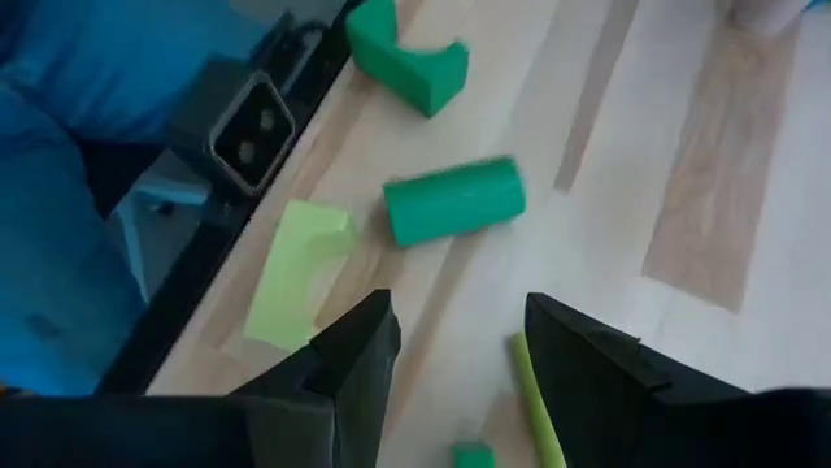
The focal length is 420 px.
Q1. Which answer, left or right, is the mistaken side of the gripper where the lime green bar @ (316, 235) sits in the camera view?
A1. Right

Q2. If a detector's box for the lime green bar landed squarely on the green cylinder @ (460, 199), is the box displaced to the right or left of where it belongs?
A2. Right

Q3. If someone viewed this photo upside down, would the green block @ (422, 73) look lower than the lime green bar to them?
A3. Yes

